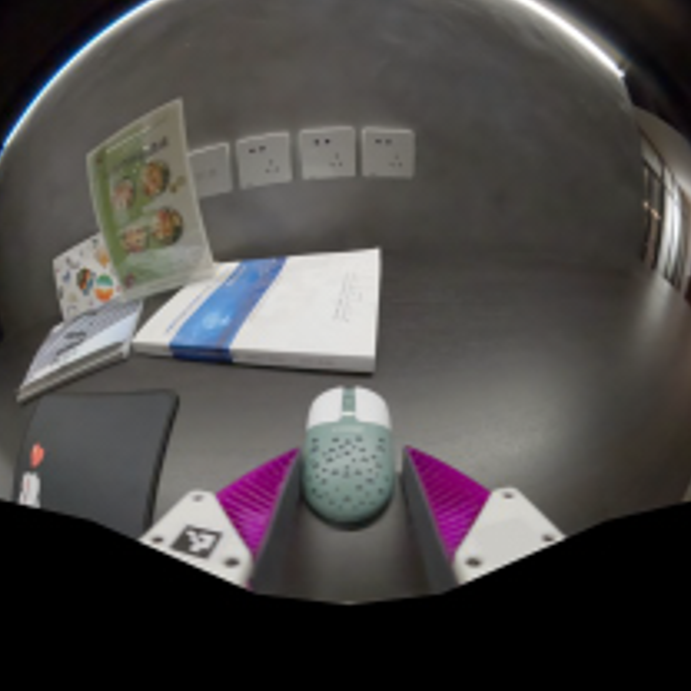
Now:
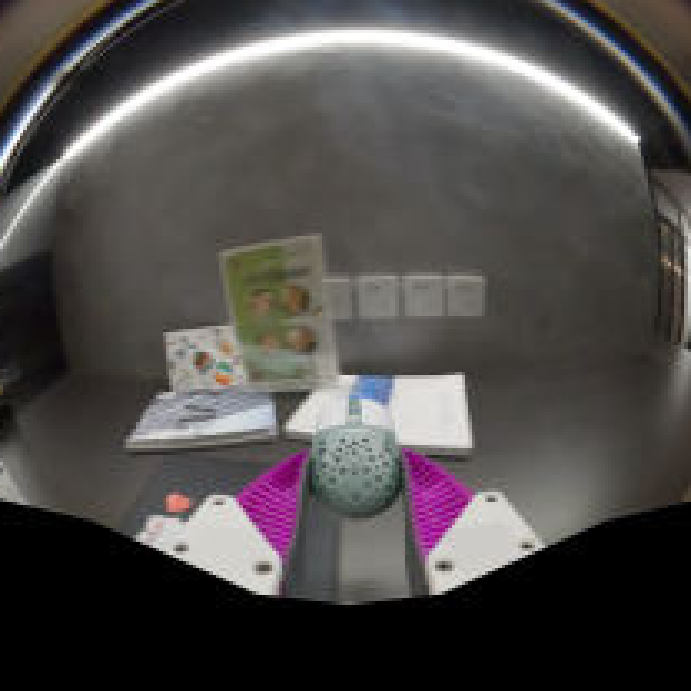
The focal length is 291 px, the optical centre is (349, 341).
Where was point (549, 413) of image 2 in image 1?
[511, 310]
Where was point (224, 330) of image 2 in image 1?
[100, 238]
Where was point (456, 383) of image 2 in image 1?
[369, 261]
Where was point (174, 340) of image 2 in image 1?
[60, 264]
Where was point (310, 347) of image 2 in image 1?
[176, 232]
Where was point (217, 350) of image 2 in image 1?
[96, 263]
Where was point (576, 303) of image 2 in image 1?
[542, 184]
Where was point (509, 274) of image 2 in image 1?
[449, 131]
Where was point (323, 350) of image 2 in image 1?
[192, 234]
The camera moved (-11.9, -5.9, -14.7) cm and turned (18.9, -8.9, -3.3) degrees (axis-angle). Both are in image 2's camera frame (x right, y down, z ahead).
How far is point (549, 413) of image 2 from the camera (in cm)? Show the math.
In image 1: (511, 310)
Lens distortion: too large to triangulate
Estimated depth ≈ 46.7 cm
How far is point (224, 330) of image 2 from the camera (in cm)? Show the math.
In image 1: (100, 238)
Lens distortion: too large to triangulate
Estimated depth ≈ 64.2 cm
